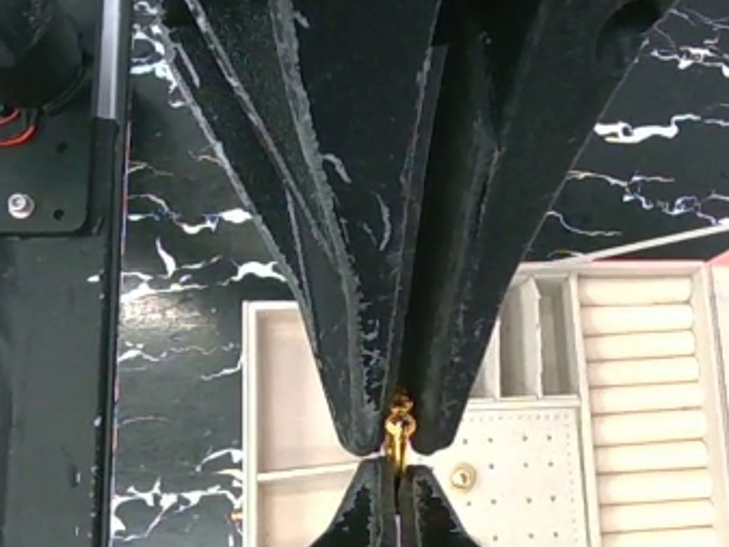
In the comparison between the surface at (70, 474) and the surface at (511, 463), the closer to the camera is the surface at (511, 463).
Measured point to point, the surface at (11, 269) and the surface at (295, 405) are 176 millimeters apart.
The surface at (234, 405) lies at roughly 465 millimeters from the camera.
Of the two, the surface at (701, 394) and the surface at (11, 269), the one nearest the camera is the surface at (701, 394).
From where the picture was taken, the surface at (27, 197) is about 485 millimeters away.
The distance between the lens and the surface at (295, 405) is 453 millimeters.
In the real scene, the surface at (701, 394) and the surface at (70, 474) are separated by 329 millimeters, point to point.
